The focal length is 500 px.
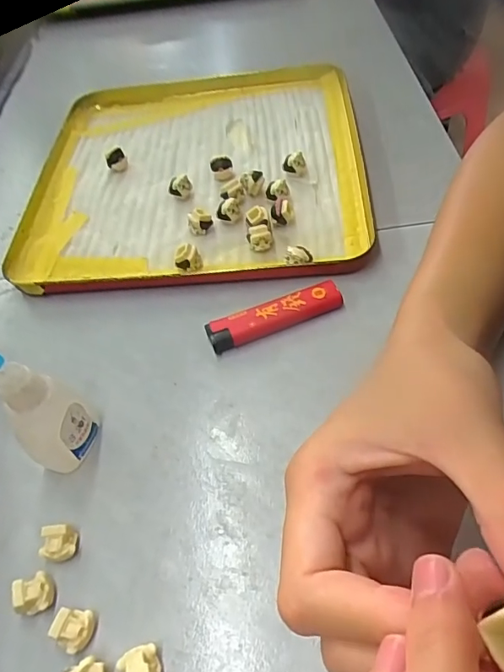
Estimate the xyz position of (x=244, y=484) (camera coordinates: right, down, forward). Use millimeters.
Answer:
(-4, 70, 232)

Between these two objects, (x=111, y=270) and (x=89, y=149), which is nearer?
(x=111, y=270)

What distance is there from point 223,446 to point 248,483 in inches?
0.94

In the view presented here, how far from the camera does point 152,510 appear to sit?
0.230m

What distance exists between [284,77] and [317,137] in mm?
90

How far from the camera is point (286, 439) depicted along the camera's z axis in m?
0.243

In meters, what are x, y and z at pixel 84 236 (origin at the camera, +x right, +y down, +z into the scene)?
(-0.116, -0.069, 0.344)

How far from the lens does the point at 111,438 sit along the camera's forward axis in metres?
0.254

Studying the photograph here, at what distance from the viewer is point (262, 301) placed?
28.9 cm

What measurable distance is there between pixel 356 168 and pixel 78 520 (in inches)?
11.15

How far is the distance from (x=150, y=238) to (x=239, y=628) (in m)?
0.242

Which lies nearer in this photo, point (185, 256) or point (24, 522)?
point (24, 522)

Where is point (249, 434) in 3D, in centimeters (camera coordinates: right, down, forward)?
(-0.1, 5.0, 24.8)

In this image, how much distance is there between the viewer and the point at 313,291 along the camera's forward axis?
0.284m

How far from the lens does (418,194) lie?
33.8 cm

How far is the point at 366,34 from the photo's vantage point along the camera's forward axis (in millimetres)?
423

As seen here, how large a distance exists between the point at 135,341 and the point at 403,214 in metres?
0.190

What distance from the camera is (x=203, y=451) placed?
246 mm

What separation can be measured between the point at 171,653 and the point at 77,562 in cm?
5.8

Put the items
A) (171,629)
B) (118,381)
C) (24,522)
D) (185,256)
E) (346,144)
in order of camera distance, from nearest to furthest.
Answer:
(171,629) < (24,522) < (118,381) < (185,256) < (346,144)

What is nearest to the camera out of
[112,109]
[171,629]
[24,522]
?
[171,629]

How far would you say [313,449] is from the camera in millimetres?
159

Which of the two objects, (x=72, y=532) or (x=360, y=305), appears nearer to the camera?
(x=72, y=532)
